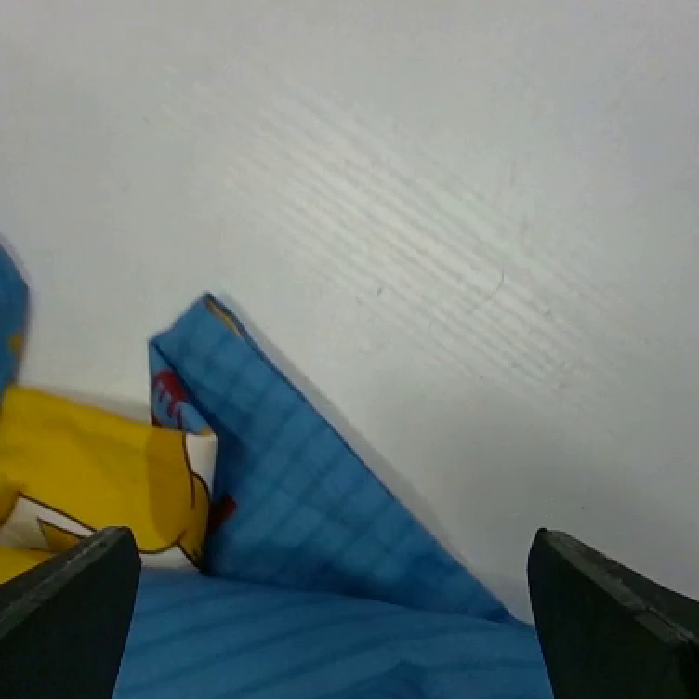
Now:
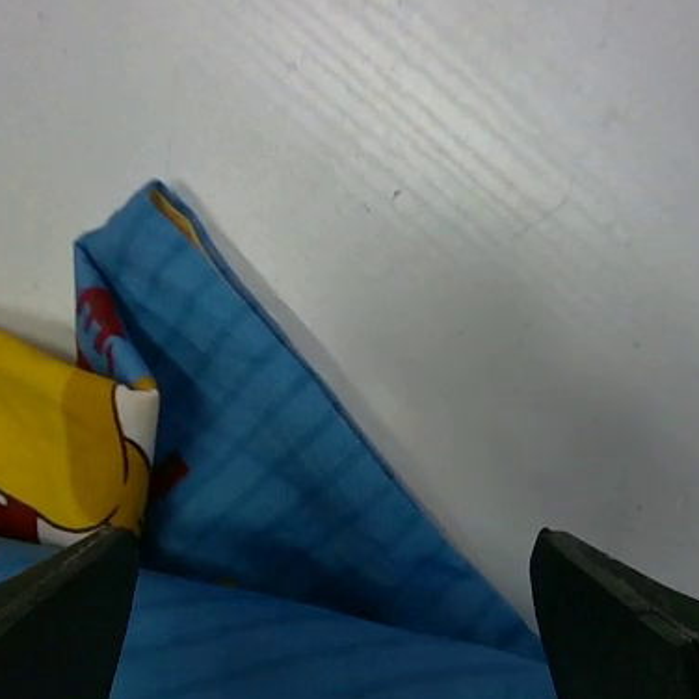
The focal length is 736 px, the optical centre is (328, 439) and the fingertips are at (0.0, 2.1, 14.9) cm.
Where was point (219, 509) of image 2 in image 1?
[262, 535]
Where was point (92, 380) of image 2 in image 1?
[167, 432]
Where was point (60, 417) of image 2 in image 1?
[143, 462]
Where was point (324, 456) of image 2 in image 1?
[339, 481]
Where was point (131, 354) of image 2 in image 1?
[194, 413]
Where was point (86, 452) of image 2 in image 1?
[162, 488]
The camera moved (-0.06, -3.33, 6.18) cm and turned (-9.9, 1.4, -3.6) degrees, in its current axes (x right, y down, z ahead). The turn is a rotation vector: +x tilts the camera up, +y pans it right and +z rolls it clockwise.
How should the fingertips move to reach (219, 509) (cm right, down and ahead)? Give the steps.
In image 1: (262, 535)
Lens distortion: small
With the camera's turn undone = (262, 535) rotated by (9.9, -1.4, 3.6) degrees = (242, 403)
Disparity in y = 403 - 509 = -106 px
Pixels from centre = 403 - 439 = -36 px
Depth = (focal length · move down - pixels from centre · move ahead) / disparity = (736 · (-3.33) - (-36) · 6.18) / (-106) = (-2450.88 - (-222.48)) / (-106) = -2228.4 / (-106) = 21.0 cm
Right of the camera = (x - centre x) · depth / focal length = (219 - 328) · 21.0 / 736 = -3.1 cm
Down from the camera = (y - centre y) · depth / focal length = (509 - 439) · 21.0 / 736 = 2.0 cm
From the fingertips = (right, down, depth) - fingertips = (-3.1, 2.0, 21.0) - (0.0, 2.1, 14.9) = (-3.1, -0.1, 6.1) cm
Between the fingers? no
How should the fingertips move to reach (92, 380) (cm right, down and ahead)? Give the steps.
In image 1: (167, 432)
Lens distortion: small
With the camera's turn undone = (167, 432) rotated by (9.9, -1.4, 3.6) degrees = (150, 292)
Disparity in y = 292 - 380 = -88 px
Pixels from centre = 292 - 439 = -147 px
Depth = (focal length · move down - pixels from centre · move ahead) / disparity = (736 · (-3.33) - (-147) · 6.18) / (-88) = (-2450.88 - (-908.46)) / (-88) = -1542.42 / (-88) = 17.5 cm
Right of the camera = (x - centre x) · depth / focal length = (92 - 328) · 17.5 / 736 = -5.6 cm
Down from the camera = (y - centre y) · depth / focal length = (380 - 439) · 17.5 / 736 = -1.4 cm
From the fingertips = (right, down, depth) - fingertips = (-5.6, -1.4, 17.5) - (0.0, 2.1, 14.9) = (-5.6, -3.5, 2.6) cm
Between the fingers? no
